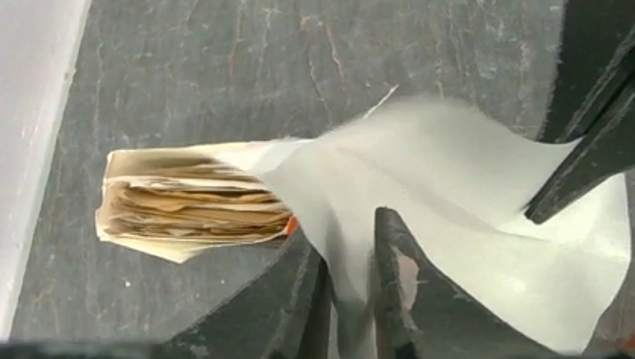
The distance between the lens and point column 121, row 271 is 58 centimetres.
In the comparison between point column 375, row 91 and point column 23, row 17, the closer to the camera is point column 375, row 91.
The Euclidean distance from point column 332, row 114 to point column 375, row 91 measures 4 centimetres.
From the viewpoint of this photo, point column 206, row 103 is 56 centimetres away.
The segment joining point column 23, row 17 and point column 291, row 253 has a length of 59 centimetres.
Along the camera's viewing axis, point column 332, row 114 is 51 centimetres out.
